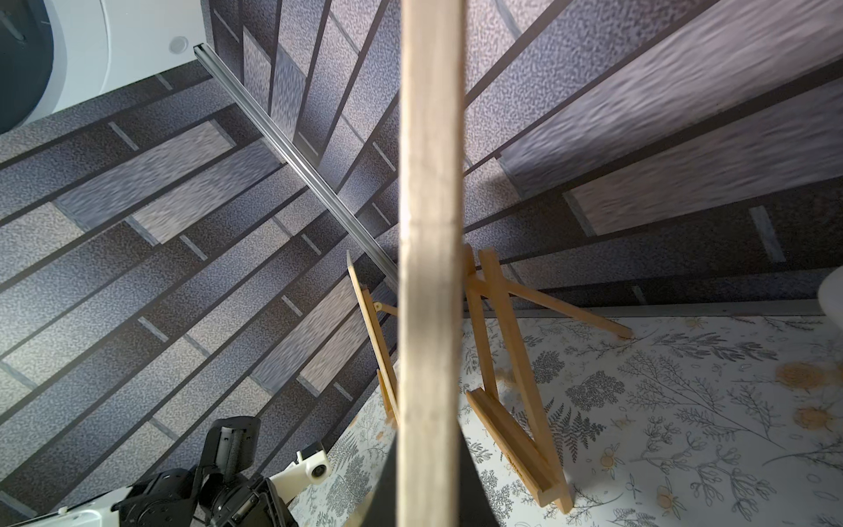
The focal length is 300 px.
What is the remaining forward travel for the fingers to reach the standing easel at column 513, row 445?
0.166 meters
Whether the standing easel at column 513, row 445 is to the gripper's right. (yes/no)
yes
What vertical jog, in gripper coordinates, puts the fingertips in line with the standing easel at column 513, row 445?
down: 0.252 meters
